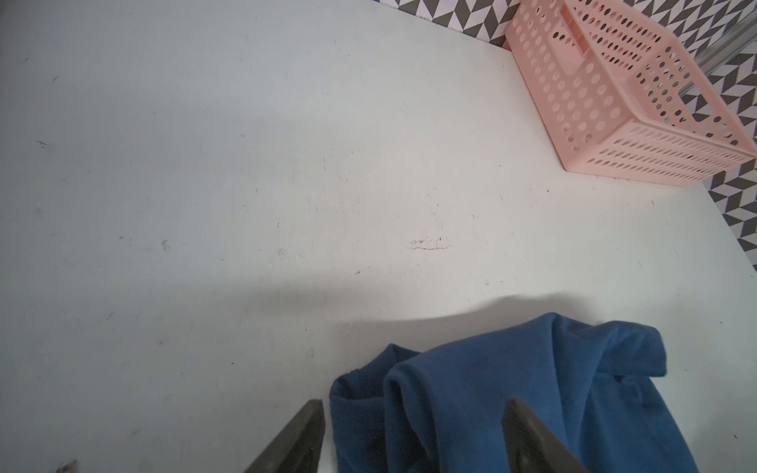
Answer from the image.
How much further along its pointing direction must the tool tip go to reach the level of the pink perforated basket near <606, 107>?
24.7 cm in the pointing direction.
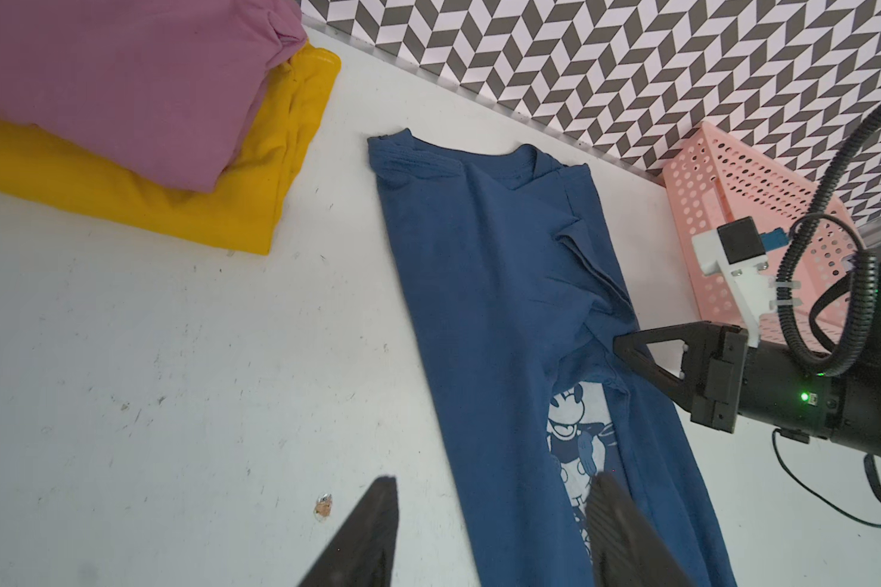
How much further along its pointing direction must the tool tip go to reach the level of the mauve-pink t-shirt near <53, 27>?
18.4 cm in the pointing direction.
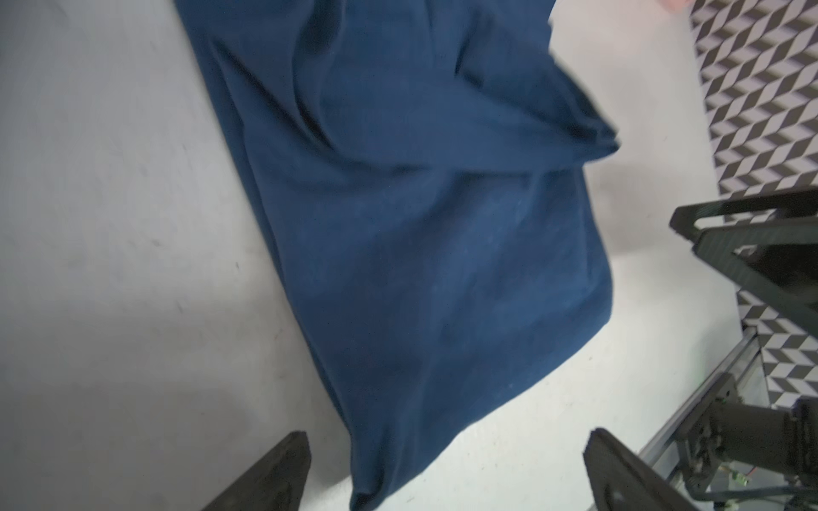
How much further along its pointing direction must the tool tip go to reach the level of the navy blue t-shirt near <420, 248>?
6.7 cm in the pointing direction.
